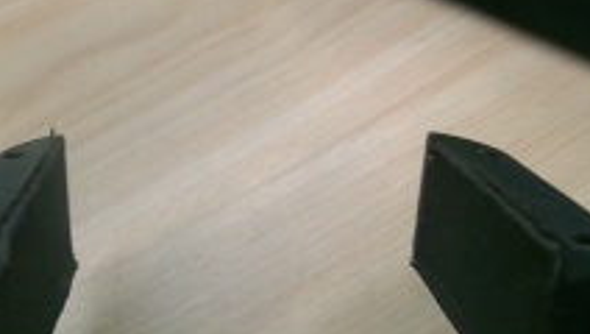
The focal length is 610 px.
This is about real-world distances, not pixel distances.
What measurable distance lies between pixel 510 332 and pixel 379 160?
7.2cm

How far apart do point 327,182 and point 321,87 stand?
0.084 ft

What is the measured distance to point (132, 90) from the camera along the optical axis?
0.147 metres

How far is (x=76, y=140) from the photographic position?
0.460 feet

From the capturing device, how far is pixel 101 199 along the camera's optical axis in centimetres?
13.5

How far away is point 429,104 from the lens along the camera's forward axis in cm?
15.8

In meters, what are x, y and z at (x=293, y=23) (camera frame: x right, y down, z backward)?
(-0.001, -0.038, -0.162)

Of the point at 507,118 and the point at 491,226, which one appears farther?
the point at 507,118

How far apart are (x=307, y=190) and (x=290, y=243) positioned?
1.3 cm

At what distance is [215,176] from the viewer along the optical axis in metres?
0.142

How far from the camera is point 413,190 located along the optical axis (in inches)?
5.88

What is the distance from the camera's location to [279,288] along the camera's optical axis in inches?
5.28

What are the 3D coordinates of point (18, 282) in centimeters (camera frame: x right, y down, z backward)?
(-3.6, 1.5, -7.4)

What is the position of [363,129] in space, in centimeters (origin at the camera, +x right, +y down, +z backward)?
(1.6, -0.9, -15.3)

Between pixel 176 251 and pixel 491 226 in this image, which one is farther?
pixel 176 251

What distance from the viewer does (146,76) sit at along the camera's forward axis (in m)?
0.149

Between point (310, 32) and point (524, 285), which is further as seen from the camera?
point (310, 32)

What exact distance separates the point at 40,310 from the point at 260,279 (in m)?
0.059

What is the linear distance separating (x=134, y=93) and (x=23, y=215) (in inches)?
2.97

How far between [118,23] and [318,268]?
81 mm

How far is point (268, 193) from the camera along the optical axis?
0.142m
